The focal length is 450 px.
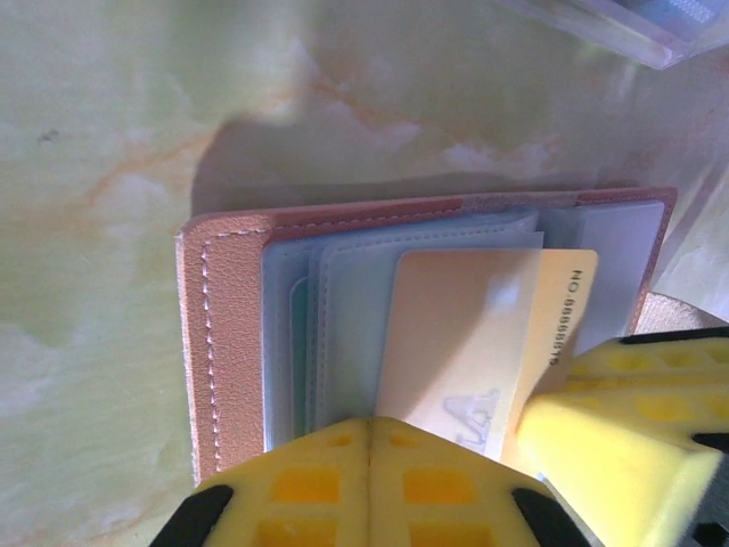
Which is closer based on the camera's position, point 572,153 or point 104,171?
point 104,171

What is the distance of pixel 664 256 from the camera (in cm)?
18.0

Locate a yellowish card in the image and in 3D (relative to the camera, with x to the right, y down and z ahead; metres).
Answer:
[467, 331], at (0.023, 0.013, 0.098)

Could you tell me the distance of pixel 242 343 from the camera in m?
0.07

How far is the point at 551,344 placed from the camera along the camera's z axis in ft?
0.37

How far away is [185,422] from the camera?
81 millimetres

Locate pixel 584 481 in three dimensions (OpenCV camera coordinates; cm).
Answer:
(5.1, 4.8, 10.2)

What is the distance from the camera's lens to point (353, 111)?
0.260 ft

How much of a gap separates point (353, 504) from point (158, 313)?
4.2cm

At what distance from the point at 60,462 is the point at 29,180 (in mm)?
44

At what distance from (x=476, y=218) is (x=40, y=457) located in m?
0.09

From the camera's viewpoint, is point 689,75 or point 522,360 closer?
point 522,360

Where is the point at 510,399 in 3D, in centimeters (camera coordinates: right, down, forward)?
(3.7, 3.2, 11.4)

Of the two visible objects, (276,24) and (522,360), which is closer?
(276,24)

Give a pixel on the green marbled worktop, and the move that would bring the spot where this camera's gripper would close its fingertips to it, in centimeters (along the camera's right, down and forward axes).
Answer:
(103, 137), offset (-3.6, -4.8, -3.6)

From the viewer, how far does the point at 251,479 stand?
6.7cm

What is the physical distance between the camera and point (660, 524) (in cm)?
8.7

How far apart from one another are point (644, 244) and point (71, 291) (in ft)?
0.50

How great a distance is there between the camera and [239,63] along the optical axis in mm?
66
